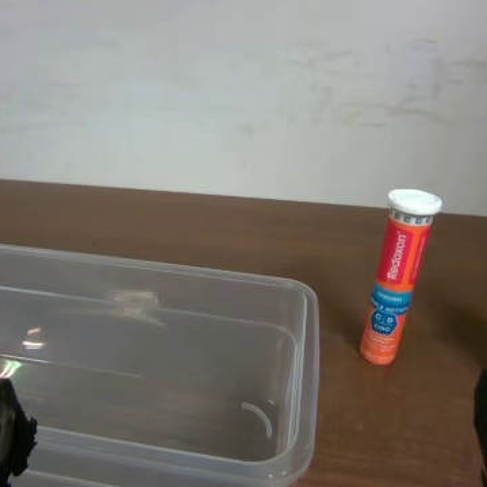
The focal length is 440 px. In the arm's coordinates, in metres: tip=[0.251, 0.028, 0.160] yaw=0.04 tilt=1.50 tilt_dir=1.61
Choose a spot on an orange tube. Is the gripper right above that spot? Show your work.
Orange tube: pixel (399, 276)
Going straight down, the gripper lands: below the image
Offset right in the image ~ 0.121 m
Offset up in the image ~ 0.194 m
Image right, in the arm's axes = (cos(yaw), sin(yaw)) = (cos(0.04), sin(0.04)) = (0.999, 0.040)
Image up, in the arm's axes = (-sin(yaw), cos(yaw)) = (-0.040, 0.999)
Move = offset right * image right + offset up * image up = 0.121 * (0.999, 0.040) + 0.194 * (-0.040, 0.999) = (0.113, 0.199) m
New position = tip + move = (0.251, 0.028) + (0.113, 0.199) = (0.364, 0.227) m
Length of the move = sqrt(0.113**2 + 0.199**2) = 0.229 m
Lined up (within 0.02 m)? 0.229 >= 0.02, so no
